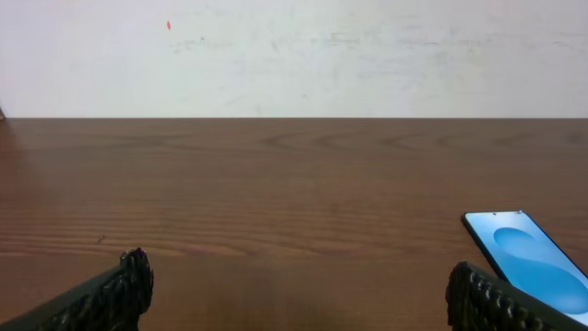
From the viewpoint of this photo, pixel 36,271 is 308mm away.
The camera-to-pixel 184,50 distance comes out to 570mm.
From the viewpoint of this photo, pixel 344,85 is 593mm away.
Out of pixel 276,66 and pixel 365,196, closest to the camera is pixel 365,196.
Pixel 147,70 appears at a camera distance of 591mm.
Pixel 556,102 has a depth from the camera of 603mm.
